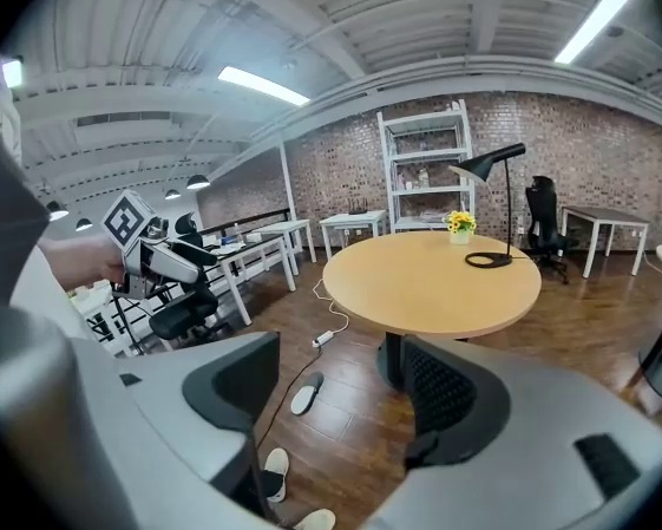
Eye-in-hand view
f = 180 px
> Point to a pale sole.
(x=306, y=398)
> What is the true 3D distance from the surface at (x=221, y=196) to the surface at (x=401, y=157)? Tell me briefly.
Best guess: 5.80 m.
